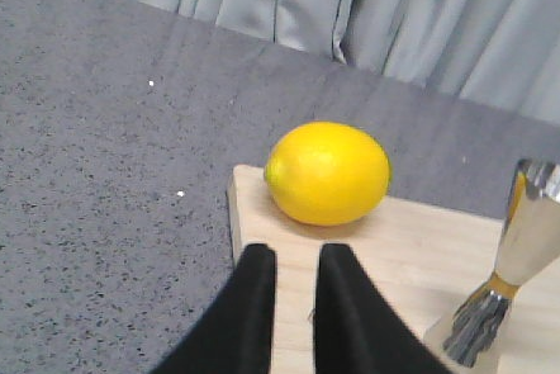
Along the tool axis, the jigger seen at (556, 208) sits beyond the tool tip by 14.9 cm.
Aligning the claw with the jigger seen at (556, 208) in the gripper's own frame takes 11.7 cm to the right and 6.8 cm down.
